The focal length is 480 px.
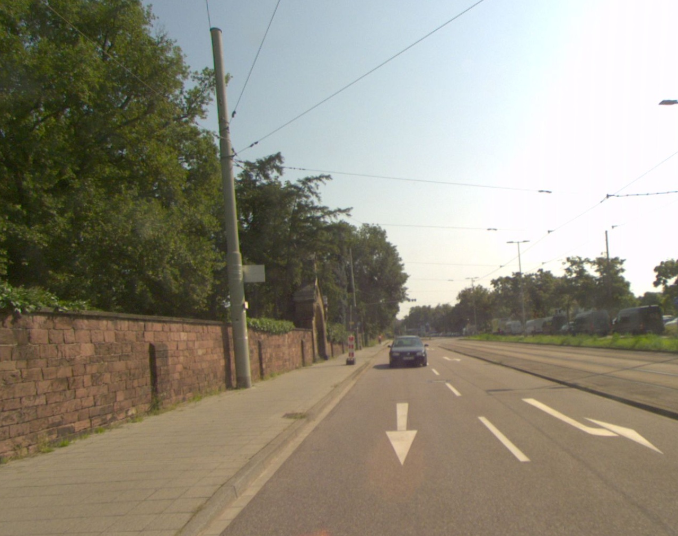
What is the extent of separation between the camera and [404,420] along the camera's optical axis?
345 inches

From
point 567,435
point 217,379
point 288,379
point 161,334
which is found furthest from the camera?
point 288,379

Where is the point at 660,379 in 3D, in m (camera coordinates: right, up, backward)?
(8.69, -2.92, -11.52)

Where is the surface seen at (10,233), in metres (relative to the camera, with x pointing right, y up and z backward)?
(-10.47, 0.93, -18.18)

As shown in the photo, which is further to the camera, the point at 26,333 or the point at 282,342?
the point at 282,342

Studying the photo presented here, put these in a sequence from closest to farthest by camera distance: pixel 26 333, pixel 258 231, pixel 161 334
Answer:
pixel 26 333, pixel 161 334, pixel 258 231

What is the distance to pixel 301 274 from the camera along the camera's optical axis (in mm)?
31398

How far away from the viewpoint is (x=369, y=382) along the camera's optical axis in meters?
16.2

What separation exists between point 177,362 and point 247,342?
495 cm

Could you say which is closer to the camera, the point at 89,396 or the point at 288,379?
the point at 89,396

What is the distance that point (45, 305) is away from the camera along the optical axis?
7.98 metres

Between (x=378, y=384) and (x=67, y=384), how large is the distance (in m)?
9.54

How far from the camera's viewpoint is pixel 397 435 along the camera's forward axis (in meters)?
7.57

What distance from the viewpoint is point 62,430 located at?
7.60 metres

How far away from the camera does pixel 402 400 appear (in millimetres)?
11492

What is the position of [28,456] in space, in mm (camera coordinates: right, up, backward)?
(-4054, -2557, -6935)

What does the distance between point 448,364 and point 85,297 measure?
15462 millimetres

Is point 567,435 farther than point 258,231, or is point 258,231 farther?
point 258,231

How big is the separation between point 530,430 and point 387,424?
2.57 m

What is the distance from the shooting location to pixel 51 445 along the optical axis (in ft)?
24.2

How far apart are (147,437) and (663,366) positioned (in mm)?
15023

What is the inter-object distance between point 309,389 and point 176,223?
1055 centimetres

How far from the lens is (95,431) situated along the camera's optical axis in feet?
27.3
